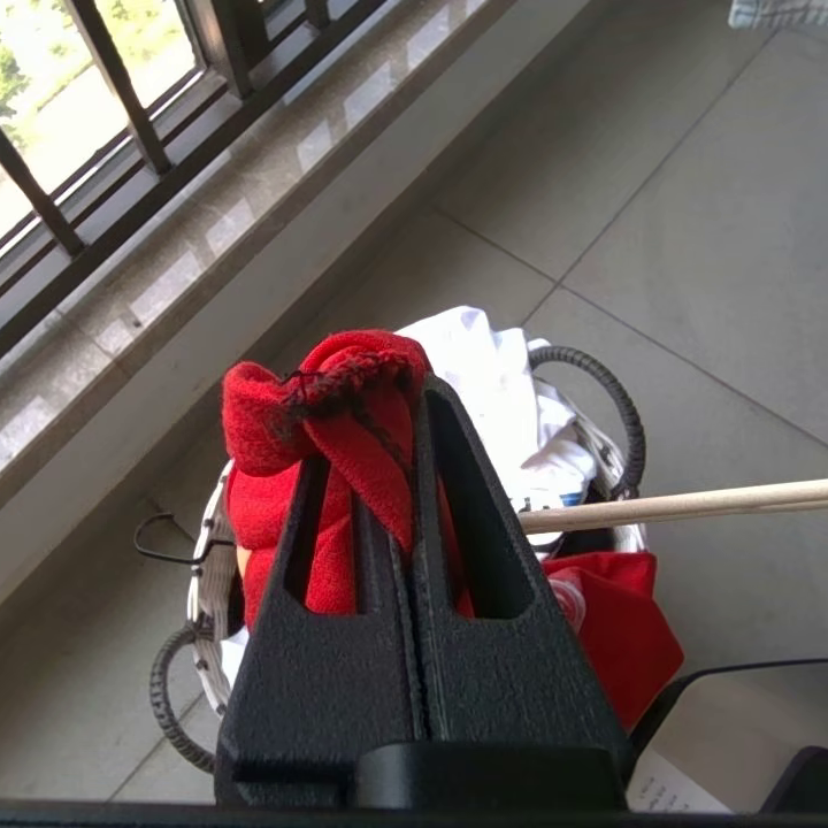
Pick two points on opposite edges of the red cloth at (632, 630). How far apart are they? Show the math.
Physical size ~ 10.9 cm
Endpoints: (592, 553), (662, 687)
Apparent size = sqrt((662 - 592)**2 + (687 - 553)**2) = 151 px
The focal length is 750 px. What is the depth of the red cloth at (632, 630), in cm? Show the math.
Distance = focal length * physical size / apparent size = 750 * 10.9 / 151 = 54.1 cm
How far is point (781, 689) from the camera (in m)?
0.603
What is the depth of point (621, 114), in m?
1.163
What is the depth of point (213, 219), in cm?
84.0
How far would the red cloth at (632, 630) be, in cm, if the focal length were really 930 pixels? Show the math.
Distance = focal length * physical size / apparent size = 930 * 10.9 / 151 = 67.1 cm
